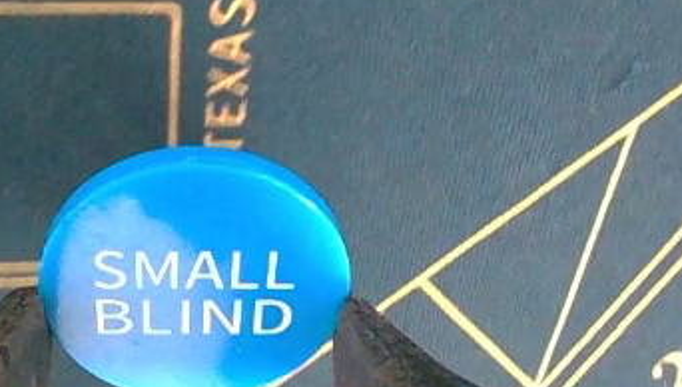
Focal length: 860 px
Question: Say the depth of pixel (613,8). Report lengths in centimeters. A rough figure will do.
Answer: ~18 centimeters.

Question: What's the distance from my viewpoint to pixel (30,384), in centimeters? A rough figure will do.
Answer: ~12 centimeters.

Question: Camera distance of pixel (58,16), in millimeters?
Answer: ~151 millimeters.

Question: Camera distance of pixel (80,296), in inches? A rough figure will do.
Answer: ~5 inches.

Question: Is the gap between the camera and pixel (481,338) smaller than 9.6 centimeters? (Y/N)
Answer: N.

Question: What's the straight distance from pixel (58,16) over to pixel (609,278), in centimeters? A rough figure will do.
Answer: ~15 centimeters.

